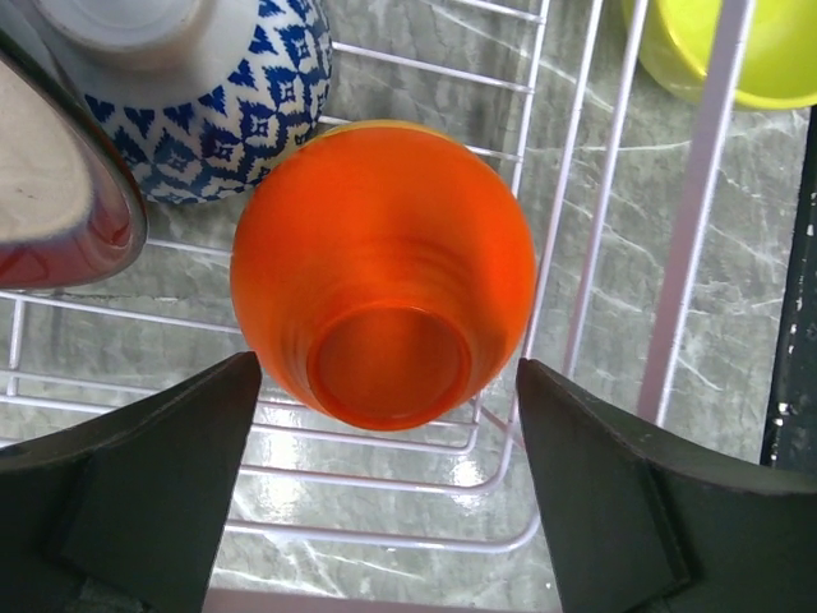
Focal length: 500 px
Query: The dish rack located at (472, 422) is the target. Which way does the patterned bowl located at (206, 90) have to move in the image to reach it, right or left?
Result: right
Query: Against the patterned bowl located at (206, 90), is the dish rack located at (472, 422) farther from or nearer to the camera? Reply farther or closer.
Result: farther
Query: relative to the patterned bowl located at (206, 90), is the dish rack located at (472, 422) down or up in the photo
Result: down
